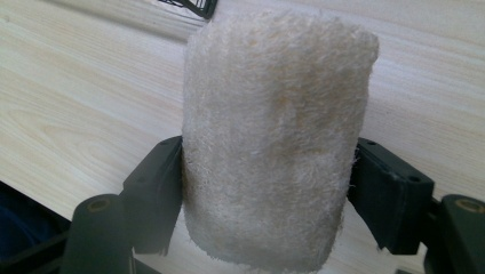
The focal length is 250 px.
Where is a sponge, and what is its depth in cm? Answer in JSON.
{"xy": [278, 65], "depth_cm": 5.9}
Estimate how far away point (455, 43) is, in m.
0.136
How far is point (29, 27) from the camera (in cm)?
20.8
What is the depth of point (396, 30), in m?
0.142
